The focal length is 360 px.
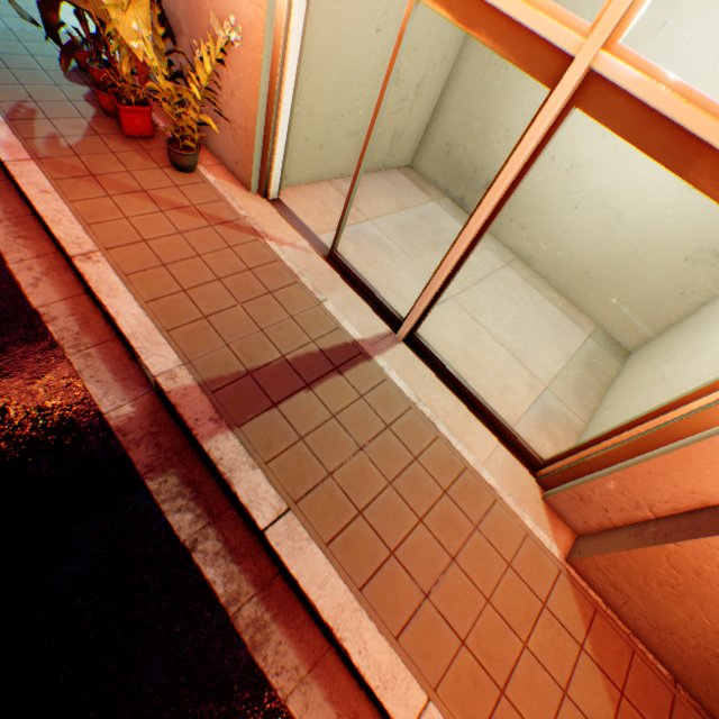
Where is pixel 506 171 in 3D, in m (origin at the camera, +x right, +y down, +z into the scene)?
(0.95, -1.22, 2.33)

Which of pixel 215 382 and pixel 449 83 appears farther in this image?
pixel 449 83

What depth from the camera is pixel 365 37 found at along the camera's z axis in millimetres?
3764

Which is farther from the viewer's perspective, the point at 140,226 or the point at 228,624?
the point at 140,226

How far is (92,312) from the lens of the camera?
3.02 metres

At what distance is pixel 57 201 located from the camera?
3309 mm

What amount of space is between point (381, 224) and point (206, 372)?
10.3 ft

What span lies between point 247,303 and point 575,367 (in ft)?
12.7

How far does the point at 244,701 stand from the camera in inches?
80.0

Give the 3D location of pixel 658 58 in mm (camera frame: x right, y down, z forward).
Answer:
(3034, -3045, 3643)

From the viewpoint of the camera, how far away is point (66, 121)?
3.96m

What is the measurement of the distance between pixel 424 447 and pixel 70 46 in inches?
216

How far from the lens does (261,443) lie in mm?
2662

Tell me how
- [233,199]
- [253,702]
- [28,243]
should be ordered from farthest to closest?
[233,199] → [28,243] → [253,702]

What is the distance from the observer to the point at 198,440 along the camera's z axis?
254 centimetres

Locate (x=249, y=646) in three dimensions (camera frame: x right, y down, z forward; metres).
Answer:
(-0.66, 1.73, 2.16)

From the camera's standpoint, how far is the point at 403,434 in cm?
309

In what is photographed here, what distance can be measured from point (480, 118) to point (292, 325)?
13.6ft

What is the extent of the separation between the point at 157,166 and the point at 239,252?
59.4 inches

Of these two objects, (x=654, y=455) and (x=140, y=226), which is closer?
(x=654, y=455)

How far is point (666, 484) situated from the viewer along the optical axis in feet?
7.79

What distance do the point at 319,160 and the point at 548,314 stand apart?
365 centimetres

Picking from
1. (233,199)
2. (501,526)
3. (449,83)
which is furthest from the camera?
(449,83)
